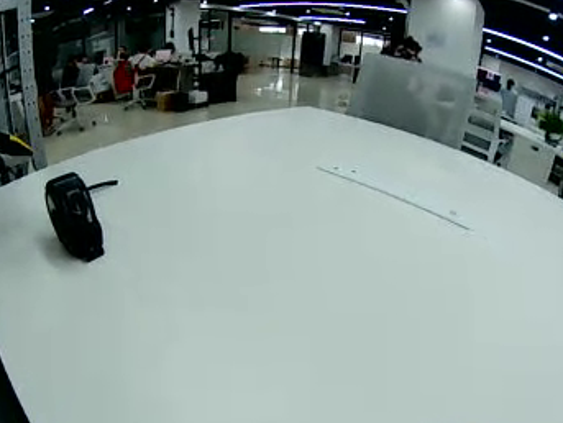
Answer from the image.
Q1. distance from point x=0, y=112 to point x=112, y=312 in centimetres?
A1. Estimated: 156.5 cm.

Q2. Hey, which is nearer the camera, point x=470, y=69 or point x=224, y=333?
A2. Point x=224, y=333, by the look of it.

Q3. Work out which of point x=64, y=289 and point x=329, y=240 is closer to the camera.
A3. That's point x=64, y=289.

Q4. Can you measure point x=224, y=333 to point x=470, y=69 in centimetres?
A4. Around 531.2 cm, point to point.

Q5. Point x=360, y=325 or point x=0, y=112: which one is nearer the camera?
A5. Point x=360, y=325 is closest.

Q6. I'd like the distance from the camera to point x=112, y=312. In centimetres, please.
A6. Somewhere near 28.1 cm.

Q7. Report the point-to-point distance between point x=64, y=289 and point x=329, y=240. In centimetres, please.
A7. About 31.0 cm, straight-line.

